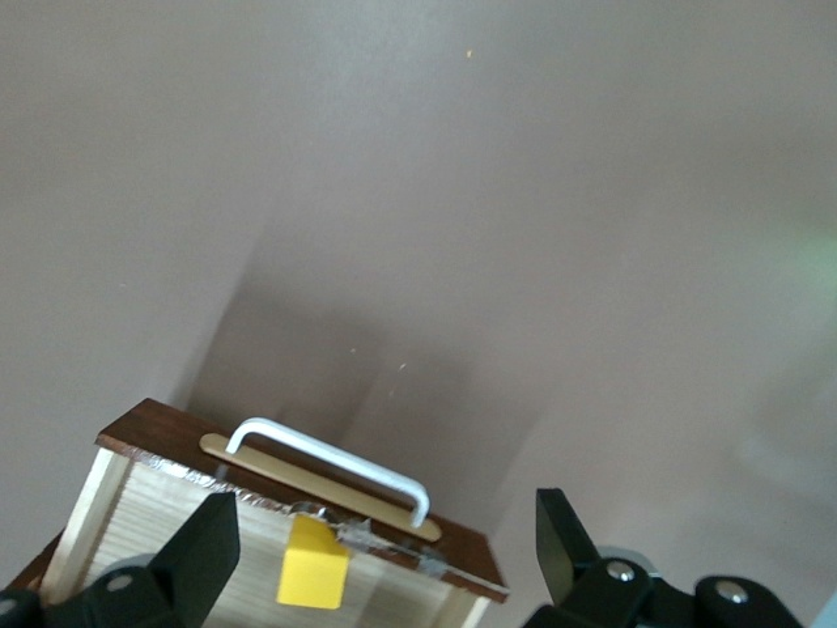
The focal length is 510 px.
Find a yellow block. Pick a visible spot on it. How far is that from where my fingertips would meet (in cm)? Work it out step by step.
Where the fingertips would meet: at (388, 500), depth ≈ 16.4 cm
Yellow block: at (315, 568), depth ≈ 38.9 cm
Ahead = object depth - fingertip depth = 38.9 - 16.4 = 22.5 cm
Right of the fingertips ≈ -7.1 cm
Down from the fingertips ≈ 13.5 cm
Distance = sqrt(ahead^2 + right^2 + down^2) = sqrt(22.5^2 + (-7.1)^2 + 13.5^2) = 27.2 cm
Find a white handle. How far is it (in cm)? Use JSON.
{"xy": [268, 428], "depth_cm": 38.7}
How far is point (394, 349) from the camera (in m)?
0.54
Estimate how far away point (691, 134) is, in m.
0.51
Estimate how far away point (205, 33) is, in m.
0.46
